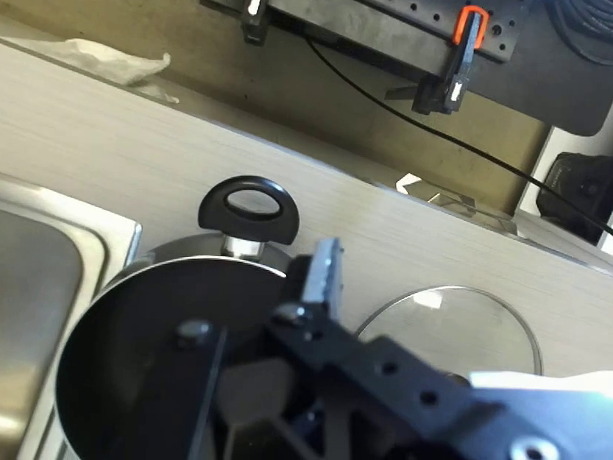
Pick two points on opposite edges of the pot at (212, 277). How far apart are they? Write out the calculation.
Real size ≈ 28.1 cm
Edges: (64, 431), (297, 214)
Apparent size = √((297 − 64)² + (431 − 214)²) = 318 px
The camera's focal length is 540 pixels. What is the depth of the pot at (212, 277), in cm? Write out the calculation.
Depth = focal length × real size / apparent size = 540 × 28.1 / 318 = 47.7 cm
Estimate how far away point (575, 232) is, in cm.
134.9
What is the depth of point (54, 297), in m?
0.750
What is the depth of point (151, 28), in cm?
135.5
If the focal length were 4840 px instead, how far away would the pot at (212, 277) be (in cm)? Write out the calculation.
Depth = focal length × real size / apparent size = 4840 × 28.1 / 318 = 427.7 cm
